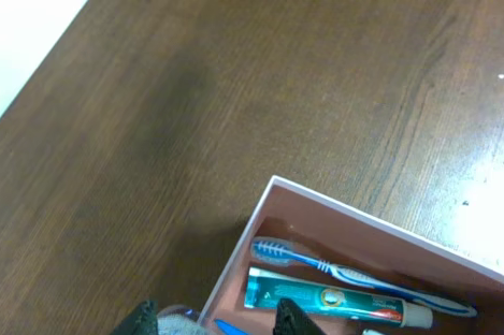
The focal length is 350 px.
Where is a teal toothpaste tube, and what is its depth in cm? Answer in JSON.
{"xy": [324, 300], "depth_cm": 28.9}
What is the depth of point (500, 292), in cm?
23.3
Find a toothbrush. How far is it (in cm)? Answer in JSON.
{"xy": [272, 250], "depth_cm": 30.4}
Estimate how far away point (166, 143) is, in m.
0.374
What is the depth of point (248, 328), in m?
0.301
